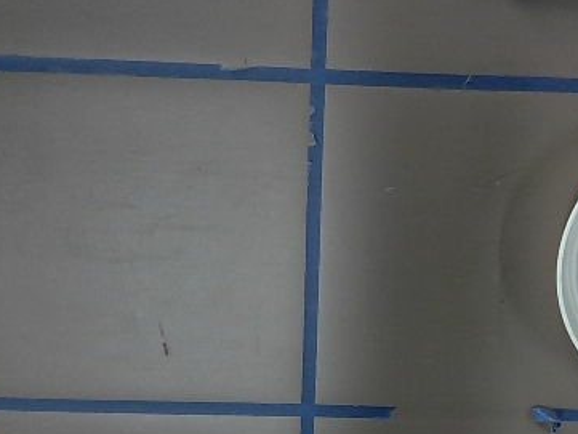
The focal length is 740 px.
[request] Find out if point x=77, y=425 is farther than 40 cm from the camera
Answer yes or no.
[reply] yes
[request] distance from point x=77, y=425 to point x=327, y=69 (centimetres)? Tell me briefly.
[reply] distance from point x=77, y=425 to point x=327, y=69 is roughly 31.0 cm
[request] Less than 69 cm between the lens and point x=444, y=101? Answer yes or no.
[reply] yes
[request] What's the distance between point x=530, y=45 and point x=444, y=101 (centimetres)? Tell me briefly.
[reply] The segment joining point x=530, y=45 and point x=444, y=101 has a length of 6.8 cm.
